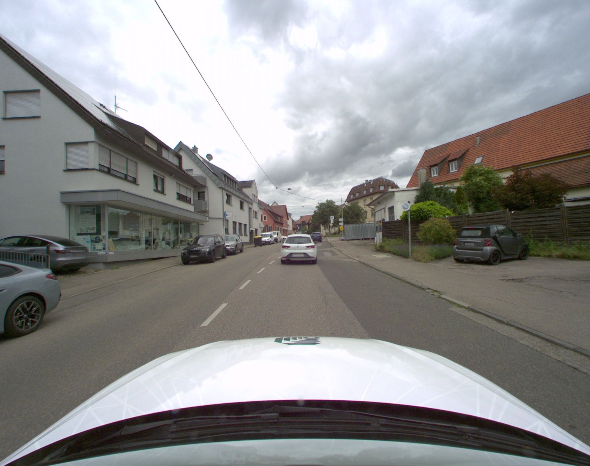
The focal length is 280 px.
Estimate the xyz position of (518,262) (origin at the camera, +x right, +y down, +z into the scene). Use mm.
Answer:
(8524, 1097, 10619)

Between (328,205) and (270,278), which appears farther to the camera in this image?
(328,205)

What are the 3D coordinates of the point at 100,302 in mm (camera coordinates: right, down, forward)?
(-4908, 1736, 6953)

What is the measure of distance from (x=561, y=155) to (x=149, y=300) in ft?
107

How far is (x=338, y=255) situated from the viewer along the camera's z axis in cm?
1806

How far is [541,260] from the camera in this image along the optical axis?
1070 centimetres

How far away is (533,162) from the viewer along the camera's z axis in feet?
83.6

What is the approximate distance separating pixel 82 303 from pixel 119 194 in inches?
317

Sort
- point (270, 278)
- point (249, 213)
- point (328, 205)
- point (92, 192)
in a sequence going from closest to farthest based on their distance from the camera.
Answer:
point (270, 278), point (92, 192), point (249, 213), point (328, 205)

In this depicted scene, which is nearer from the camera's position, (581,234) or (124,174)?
(581,234)

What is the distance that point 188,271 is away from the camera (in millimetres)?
12134

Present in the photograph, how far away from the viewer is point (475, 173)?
2230cm

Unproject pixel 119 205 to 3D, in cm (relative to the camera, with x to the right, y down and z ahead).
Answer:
(-944, -143, 1478)

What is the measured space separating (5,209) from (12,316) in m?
13.6

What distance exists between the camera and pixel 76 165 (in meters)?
13.9

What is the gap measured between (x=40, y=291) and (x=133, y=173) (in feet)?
46.1

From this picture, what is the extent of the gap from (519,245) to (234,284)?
11038 mm

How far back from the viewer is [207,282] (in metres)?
8.97

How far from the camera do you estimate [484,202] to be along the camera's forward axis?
21656mm

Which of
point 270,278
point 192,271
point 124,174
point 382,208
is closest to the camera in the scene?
point 270,278

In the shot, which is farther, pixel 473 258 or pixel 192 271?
pixel 192 271

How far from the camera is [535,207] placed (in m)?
12.1

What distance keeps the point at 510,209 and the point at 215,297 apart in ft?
45.9
